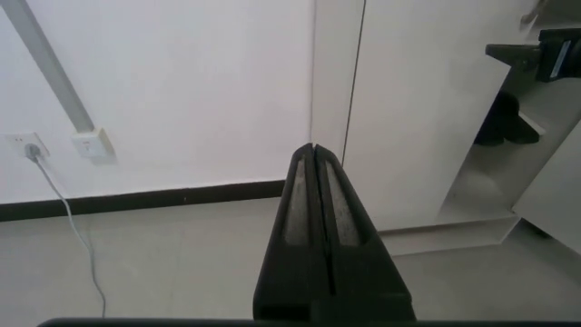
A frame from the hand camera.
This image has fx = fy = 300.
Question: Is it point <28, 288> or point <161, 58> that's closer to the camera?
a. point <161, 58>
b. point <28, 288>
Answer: a

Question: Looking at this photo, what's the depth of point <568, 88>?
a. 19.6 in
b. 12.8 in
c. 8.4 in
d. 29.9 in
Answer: a

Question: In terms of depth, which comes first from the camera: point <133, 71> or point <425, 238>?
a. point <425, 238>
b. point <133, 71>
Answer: b

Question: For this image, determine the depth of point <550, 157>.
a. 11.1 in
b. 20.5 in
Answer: b

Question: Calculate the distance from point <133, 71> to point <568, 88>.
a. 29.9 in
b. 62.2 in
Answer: a

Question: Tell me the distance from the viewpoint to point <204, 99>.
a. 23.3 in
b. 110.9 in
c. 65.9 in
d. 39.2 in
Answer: a

